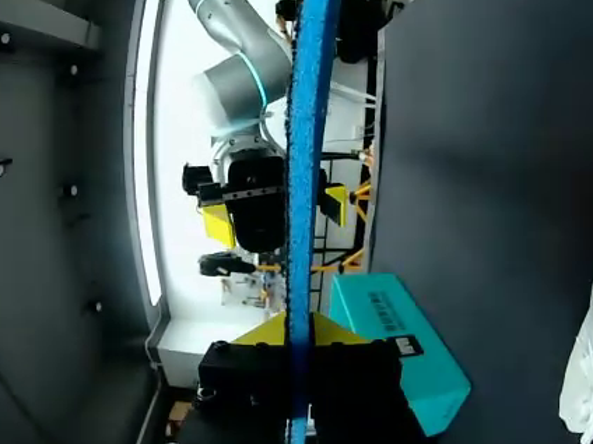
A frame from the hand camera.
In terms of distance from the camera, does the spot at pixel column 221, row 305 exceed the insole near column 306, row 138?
Yes
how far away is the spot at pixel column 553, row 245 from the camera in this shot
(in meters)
0.235
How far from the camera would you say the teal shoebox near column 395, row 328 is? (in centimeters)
50.3
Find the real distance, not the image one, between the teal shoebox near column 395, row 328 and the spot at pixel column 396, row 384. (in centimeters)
48.0
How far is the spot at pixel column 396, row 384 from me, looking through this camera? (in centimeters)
7.4
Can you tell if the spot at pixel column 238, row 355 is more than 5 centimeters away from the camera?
Yes
